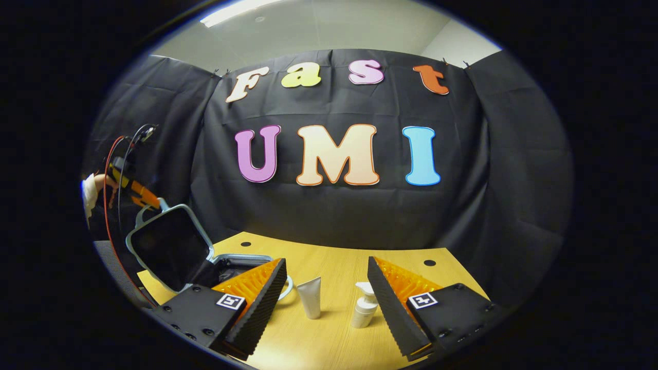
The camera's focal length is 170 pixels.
The camera's distance to pixel (415, 96) comes out to 0.631 metres.
Comparing pixel (423, 158) and pixel (238, 127), the smaller distance from the camera belongs to pixel (423, 158).
The actual distance between pixel (242, 168) and pixel (249, 241) is close to 0.441 metres.
Taking depth into account, pixel (415, 96) and pixel (423, 158) are 0.396 metres apart.
The depth of pixel (270, 253) is 0.654 metres.
Between pixel (357, 218) and pixel (238, 127), the distance is 0.867 metres.
